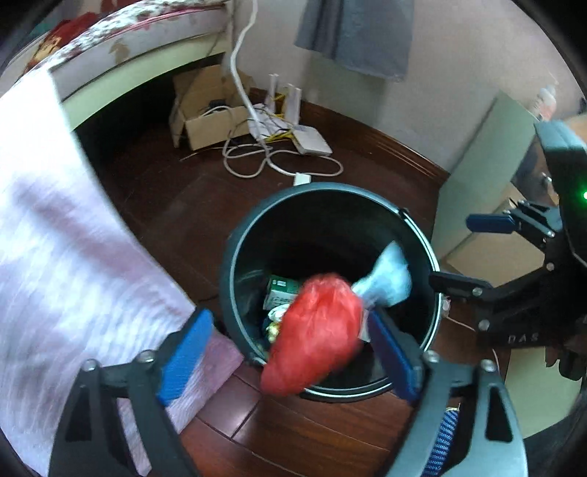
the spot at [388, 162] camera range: 681 mm
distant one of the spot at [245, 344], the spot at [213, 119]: The spot at [213, 119]
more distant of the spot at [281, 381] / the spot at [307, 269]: The spot at [307, 269]
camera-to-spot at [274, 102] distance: 720 mm
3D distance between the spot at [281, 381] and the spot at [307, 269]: 266 mm
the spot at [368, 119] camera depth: 634 mm
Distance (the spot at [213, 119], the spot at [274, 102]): 281 mm
